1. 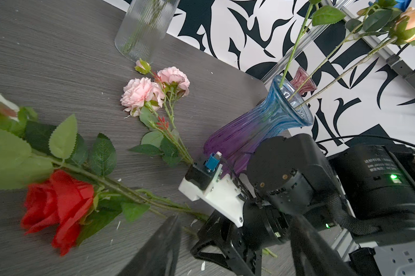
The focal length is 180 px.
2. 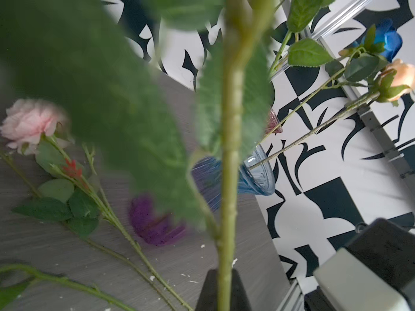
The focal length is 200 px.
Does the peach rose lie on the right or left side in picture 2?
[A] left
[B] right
[A] left
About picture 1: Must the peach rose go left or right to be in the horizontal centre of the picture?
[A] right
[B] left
[A] right
